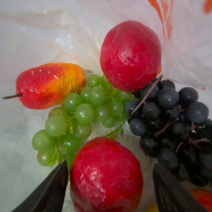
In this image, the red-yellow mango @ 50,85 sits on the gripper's left.
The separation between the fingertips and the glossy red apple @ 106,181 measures 2.4 cm.
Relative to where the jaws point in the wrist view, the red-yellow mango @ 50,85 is 4.9 cm up.
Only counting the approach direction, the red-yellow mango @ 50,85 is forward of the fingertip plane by 4.9 cm.
